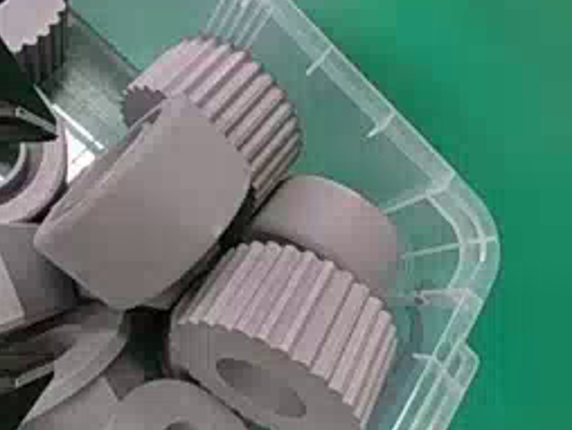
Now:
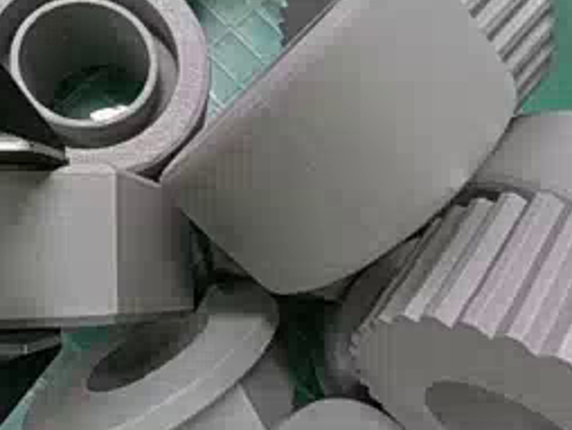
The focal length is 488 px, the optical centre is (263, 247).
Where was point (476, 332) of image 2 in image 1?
[224, 328]
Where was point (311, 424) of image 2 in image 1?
[148, 394]
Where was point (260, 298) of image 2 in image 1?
[117, 316]
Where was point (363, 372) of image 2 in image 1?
[180, 356]
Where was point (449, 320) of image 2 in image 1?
[211, 322]
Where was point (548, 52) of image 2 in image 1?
[294, 141]
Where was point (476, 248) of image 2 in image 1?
[229, 278]
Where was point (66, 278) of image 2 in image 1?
out of view
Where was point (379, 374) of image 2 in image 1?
[190, 358]
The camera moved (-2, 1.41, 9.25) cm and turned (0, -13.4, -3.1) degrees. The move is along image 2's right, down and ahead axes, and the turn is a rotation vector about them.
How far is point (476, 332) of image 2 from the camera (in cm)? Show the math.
Match in image 1: (224, 328)
Lens distortion: small
Without the rotation = (224, 328) rotated by (0, 13.4, 3.1) degrees = (334, 329)
Disparity in x = 334 - 476 = -142 px
Pixels from centre = 334 - 263 = 71 px
Depth = (focal length × move right - pixels from centre × move ahead) / disparity = (488 × (-2) - 71 × 9.25) / (-142) = (-976 - 656.75) / (-142) = -1632.75 / (-142) = 11.5 cm
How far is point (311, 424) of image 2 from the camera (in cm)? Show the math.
Match in image 1: (148, 394)
Lens distortion: small
Without the rotation = (148, 394) rotated by (0, 13.4, 3.1) degrees = (257, 387)
Disparity in x = 257 - 311 = -54 px
Pixels from centre = 257 - 263 = -6 px
Depth = (focal length × move right - pixels from centre × move ahead) / disparity = (488 × (-2) - (-6) × 9.25) / (-54) = (-976 - (-55.5)) / (-54) = -920.5 / (-54) = 17.0 cm
